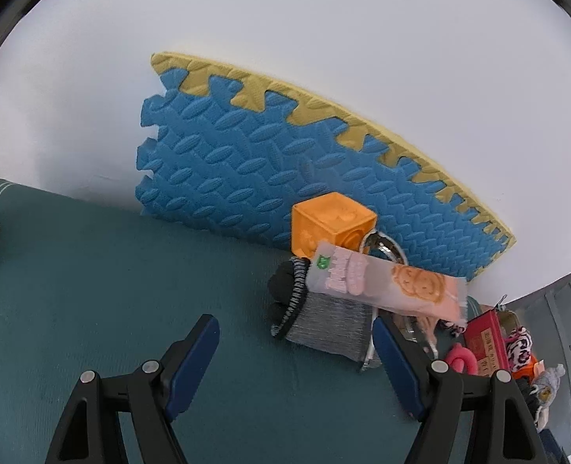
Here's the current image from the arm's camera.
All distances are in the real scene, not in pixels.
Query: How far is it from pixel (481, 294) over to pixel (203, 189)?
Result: Around 68.4 centimetres
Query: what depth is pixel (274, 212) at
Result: Around 24.6 centimetres
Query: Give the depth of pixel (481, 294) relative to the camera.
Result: Around 47.5 centimetres
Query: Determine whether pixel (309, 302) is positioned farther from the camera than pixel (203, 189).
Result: No
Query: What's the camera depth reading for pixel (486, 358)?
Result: Around 20.0 centimetres
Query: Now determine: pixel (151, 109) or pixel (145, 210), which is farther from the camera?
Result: Pixel (145, 210)
